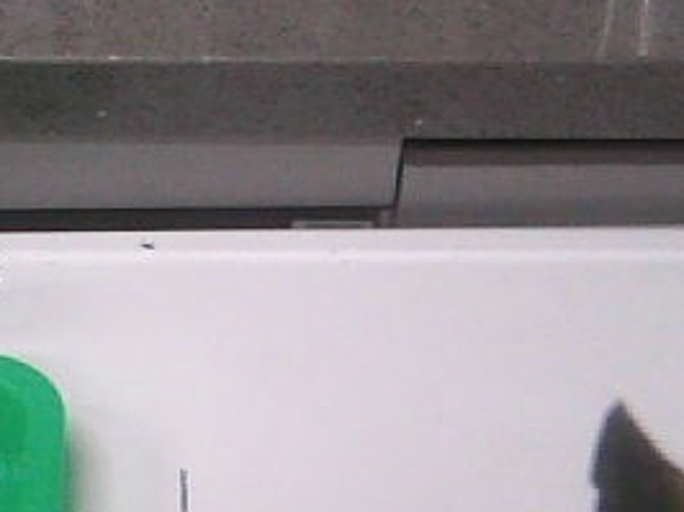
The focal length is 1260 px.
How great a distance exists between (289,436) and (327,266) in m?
0.107

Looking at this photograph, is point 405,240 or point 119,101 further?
point 405,240

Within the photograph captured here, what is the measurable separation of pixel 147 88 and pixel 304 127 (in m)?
0.072

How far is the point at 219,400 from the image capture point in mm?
501

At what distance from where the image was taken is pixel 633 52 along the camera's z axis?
562 mm

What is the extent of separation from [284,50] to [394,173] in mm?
86

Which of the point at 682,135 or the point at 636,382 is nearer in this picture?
the point at 636,382

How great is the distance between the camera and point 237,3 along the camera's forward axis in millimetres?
569

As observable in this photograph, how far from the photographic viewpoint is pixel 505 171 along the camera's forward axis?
23.47 inches

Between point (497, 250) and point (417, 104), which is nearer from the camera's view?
point (417, 104)

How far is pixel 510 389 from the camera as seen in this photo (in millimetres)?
522

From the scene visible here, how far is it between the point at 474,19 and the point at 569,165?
0.268 ft

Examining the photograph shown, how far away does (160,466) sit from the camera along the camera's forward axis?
1.546 ft

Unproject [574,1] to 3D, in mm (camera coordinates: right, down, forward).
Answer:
(106, -117, 596)

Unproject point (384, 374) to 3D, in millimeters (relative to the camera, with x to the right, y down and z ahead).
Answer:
(17, 48, 522)

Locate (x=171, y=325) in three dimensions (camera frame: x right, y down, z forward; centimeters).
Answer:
(-7.2, 3.0, 53.3)

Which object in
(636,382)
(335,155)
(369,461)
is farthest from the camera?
(335,155)

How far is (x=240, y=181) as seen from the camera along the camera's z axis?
1.913 feet

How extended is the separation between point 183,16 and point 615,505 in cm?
47.1

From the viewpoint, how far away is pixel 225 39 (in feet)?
1.778

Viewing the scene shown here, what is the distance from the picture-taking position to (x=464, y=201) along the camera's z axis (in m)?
0.605

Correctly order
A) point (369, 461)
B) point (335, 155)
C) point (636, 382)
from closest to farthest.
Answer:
1. point (369, 461)
2. point (636, 382)
3. point (335, 155)

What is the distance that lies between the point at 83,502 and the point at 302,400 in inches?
3.89
